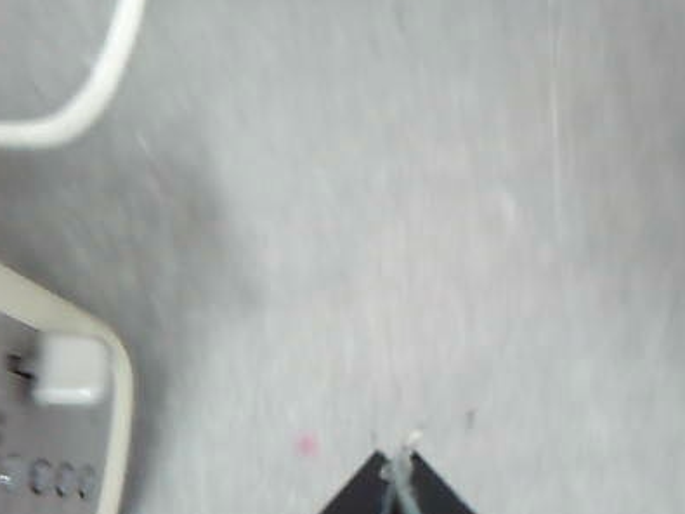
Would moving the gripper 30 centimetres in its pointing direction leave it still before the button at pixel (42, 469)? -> No
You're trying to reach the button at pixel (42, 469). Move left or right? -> left
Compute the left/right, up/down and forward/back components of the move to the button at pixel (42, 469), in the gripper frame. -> Left: 14.5 centimetres, down: 9.7 centimetres, forward: 15.3 centimetres
